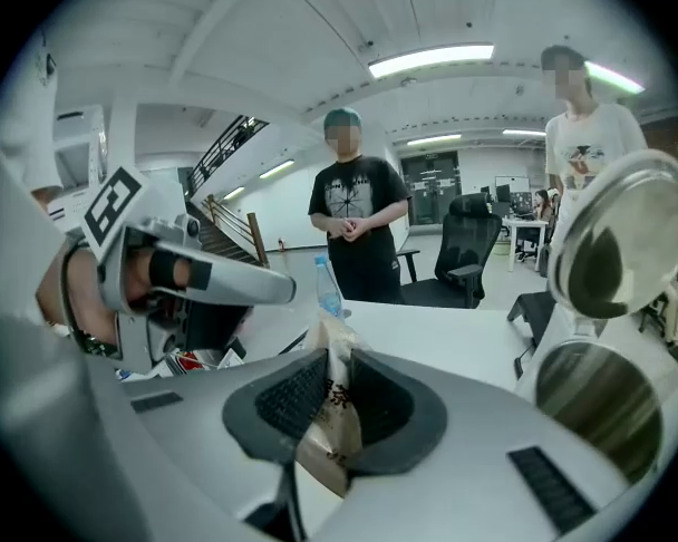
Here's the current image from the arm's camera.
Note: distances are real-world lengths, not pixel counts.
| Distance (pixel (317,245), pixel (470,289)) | 4.05 metres |
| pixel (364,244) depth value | 0.85 metres |
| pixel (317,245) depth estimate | 4.54 metres |
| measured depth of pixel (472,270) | 0.75 metres |
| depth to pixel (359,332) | 0.47 metres |
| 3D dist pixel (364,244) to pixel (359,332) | 0.50 metres |
